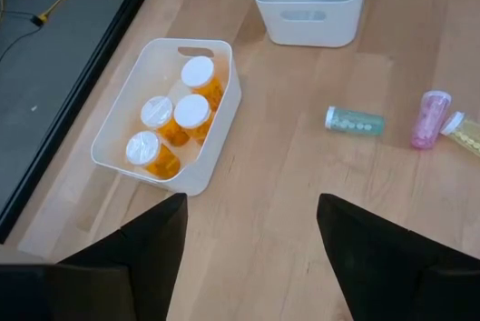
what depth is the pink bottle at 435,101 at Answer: 32.4 cm
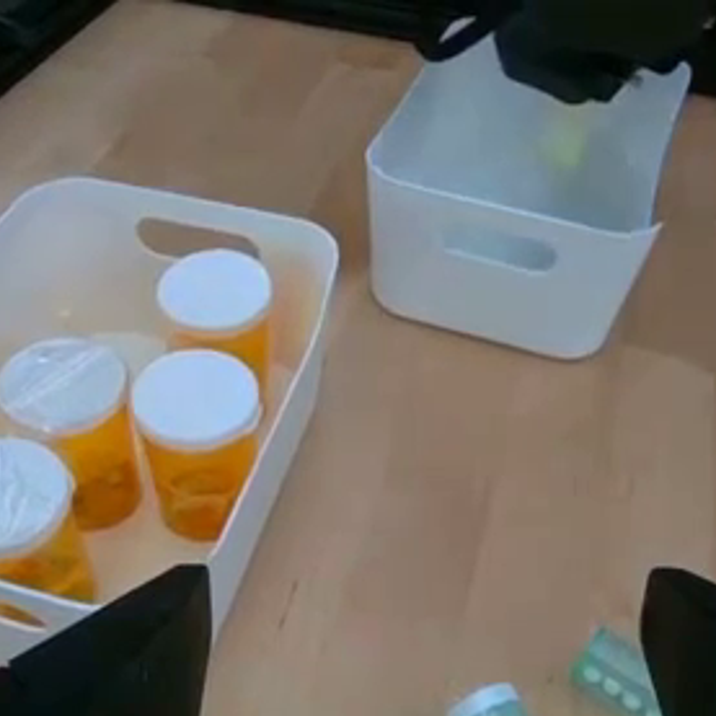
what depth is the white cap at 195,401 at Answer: 29.4 cm
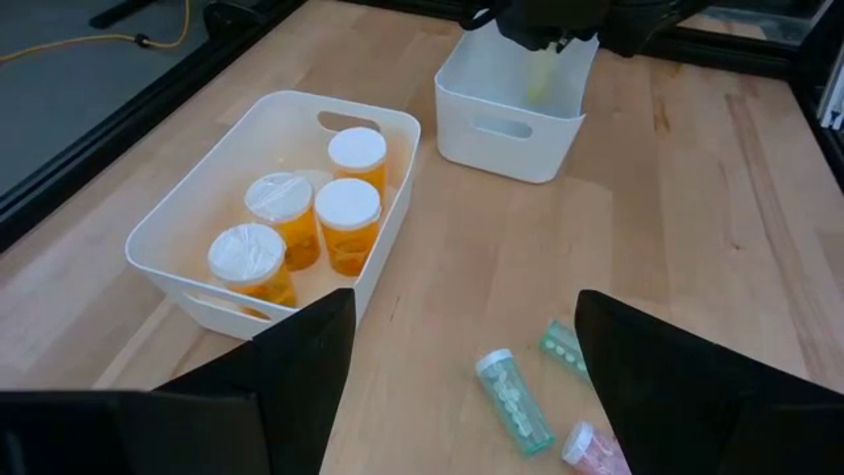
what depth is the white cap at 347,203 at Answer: 29.4 cm
